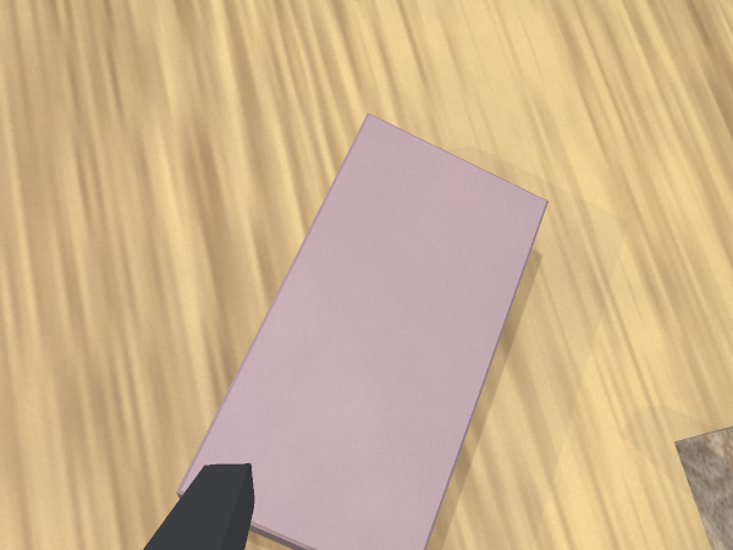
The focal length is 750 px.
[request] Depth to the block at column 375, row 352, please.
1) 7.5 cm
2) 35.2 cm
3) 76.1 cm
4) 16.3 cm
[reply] 4
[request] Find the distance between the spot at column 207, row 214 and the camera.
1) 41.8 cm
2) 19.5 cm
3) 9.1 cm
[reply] 2
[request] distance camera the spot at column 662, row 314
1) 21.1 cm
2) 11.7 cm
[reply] 1
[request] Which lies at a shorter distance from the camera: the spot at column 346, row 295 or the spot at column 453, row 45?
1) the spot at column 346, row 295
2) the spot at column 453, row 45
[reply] 1
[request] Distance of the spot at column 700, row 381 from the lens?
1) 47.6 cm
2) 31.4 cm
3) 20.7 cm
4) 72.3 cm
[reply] 3
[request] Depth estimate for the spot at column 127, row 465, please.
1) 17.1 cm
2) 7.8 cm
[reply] 1
